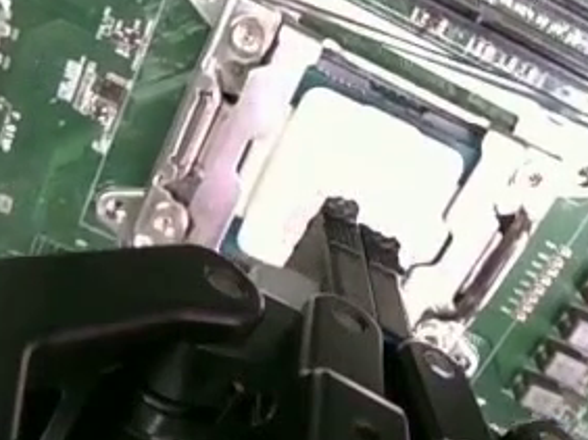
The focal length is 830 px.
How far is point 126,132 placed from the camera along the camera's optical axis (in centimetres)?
19.2

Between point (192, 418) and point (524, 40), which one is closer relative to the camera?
point (192, 418)

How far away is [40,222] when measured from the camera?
0.201 metres

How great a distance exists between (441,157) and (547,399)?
72mm

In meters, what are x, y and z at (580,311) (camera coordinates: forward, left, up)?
(0.202, -0.070, -0.023)

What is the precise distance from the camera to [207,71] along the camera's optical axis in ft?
0.592

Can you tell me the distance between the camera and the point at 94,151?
19.4 cm

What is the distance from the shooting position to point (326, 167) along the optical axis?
0.607 ft

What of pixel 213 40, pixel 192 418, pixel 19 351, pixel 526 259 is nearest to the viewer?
pixel 19 351

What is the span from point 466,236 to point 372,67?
1.72 inches

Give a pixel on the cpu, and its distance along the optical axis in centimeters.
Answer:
(334,153), 18.4 centimeters

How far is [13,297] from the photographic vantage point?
89 mm

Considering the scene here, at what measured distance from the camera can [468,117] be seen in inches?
7.27

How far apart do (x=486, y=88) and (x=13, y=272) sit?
0.121m

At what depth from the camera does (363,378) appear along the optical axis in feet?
0.341

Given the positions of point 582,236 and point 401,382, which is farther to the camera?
point 582,236

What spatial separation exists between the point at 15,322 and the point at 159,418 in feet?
0.089

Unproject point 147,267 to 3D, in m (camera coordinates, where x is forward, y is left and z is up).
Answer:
(0.107, 0.019, -0.006)
